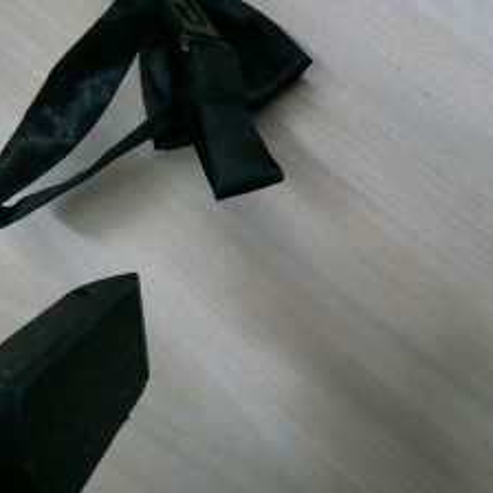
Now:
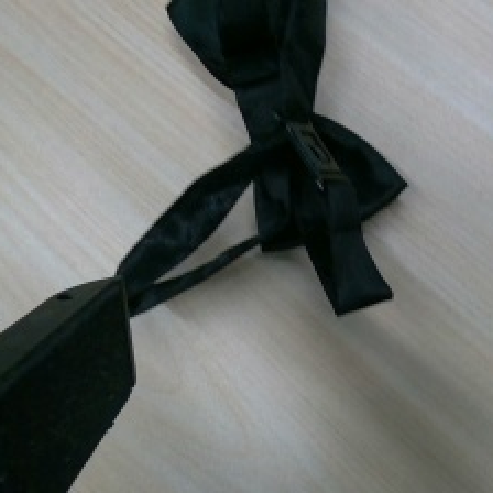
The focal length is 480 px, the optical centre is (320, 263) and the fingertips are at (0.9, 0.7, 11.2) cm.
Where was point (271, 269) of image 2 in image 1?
[171, 171]
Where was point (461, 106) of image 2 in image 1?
out of view
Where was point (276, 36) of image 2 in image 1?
out of view
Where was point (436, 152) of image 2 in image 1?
[347, 26]
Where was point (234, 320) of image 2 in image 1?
[134, 230]
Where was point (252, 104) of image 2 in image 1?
out of view
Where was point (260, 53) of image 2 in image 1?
out of view
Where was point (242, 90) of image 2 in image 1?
out of view
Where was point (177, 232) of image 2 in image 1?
[51, 129]
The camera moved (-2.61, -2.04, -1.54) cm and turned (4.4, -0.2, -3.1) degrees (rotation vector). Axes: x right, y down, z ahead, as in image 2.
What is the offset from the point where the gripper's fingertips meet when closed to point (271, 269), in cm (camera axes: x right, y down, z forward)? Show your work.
Same point in image 1: (171, 171)
Lens distortion: small
Corrected for the turn = (171, 171) rotated by (-4.4, 0.2, 3.1) degrees = (179, 201)
Parallax in x = 179 - 271 = -92 px
Pixels from centre = 179 - 320 = -141 px
Depth = (focal length × move right - pixels from centre × move ahead) / parallax = (480 × (-2.61) - (-141) × (-1.54)) / (-92) = (-1252.8 - 217.14) / (-92) = -1469.94 / (-92) = 16.0 cm
Right of the camera = (x - centre x) × depth / focal length = (271 - 320) × 16.0 / 480 = -1.6 cm
Down from the camera = (y - centre y) × depth / focal length = (269 - 263) × 16.0 / 480 = 0.2 cm
From the fingertips = (right, down, depth) - fingertips = (-1.6, 0.2, 16.0) - (0.9, 0.7, 11.2) = (-2.5, -0.5, 4.8) cm
Between the fingers? no
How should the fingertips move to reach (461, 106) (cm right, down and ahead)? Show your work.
Same point in image 1: out of view, so can't triangulate
Depth ≈ 15.6 cm
Right of the camera = (x - centre x) × depth / focal length = (461 - 320) × 15.6 / 480 = 4.6 cm
Down from the camera = (y - centre y) × depth / focal length = (106 - 263) × 15.6 / 480 = -5.1 cm
From the fingertips = (right, down, depth) - fingertips = (4.6, -5.1, 15.6) - (0.9, 0.7, 11.2) = (3.7, -5.8, 4.4) cm
Between the fingers? no
